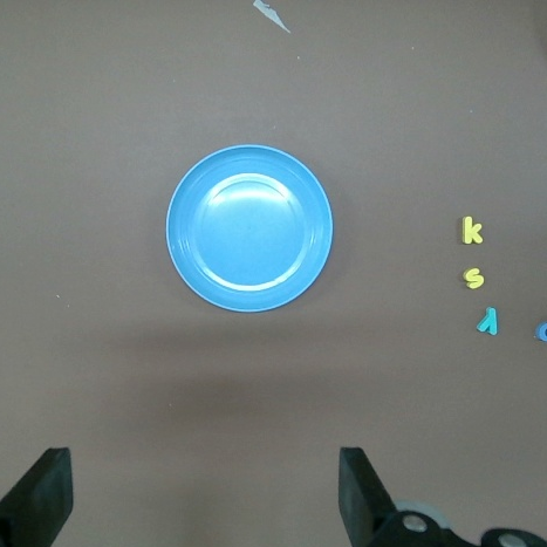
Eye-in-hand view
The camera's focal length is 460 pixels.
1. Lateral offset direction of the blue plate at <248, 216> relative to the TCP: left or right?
Right, as far as I can tell.
